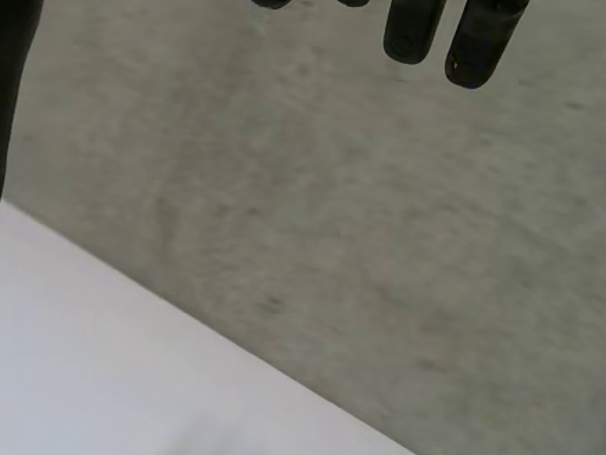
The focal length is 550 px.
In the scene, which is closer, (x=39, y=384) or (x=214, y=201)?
(x=39, y=384)

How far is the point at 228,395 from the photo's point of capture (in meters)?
0.608

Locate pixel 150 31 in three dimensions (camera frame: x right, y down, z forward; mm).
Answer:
(-200, -258, 692)

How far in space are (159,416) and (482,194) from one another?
426 mm

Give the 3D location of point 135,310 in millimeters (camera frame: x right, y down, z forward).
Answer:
(-208, 104, 670)

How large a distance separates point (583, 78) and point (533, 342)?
0.983 ft

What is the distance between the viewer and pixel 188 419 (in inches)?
21.01

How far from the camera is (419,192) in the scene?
0.662 metres

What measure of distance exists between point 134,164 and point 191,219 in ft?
0.357

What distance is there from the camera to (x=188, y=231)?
2.363ft

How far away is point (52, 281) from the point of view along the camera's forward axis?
0.631 metres

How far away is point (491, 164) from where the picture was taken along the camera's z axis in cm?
64.3

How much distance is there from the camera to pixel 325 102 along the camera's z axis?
2.186 feet

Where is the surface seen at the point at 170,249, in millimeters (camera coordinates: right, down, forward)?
(-179, 30, 729)

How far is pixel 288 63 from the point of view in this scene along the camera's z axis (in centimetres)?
66.8

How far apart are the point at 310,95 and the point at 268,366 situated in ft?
1.141

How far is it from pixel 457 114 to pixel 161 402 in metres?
0.449

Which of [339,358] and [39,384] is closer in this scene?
[39,384]

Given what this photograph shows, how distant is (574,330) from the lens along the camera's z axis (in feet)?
2.138

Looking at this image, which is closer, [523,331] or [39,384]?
[39,384]

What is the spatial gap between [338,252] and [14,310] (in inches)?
14.76
